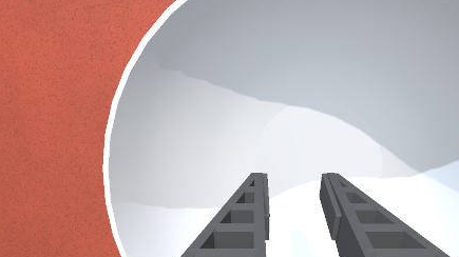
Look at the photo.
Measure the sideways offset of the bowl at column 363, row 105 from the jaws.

Right 1.8 inches.

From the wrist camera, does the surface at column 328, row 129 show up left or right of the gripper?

Right.

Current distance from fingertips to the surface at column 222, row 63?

Approximately 3.1 inches.

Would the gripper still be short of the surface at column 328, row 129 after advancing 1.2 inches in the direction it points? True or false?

True.

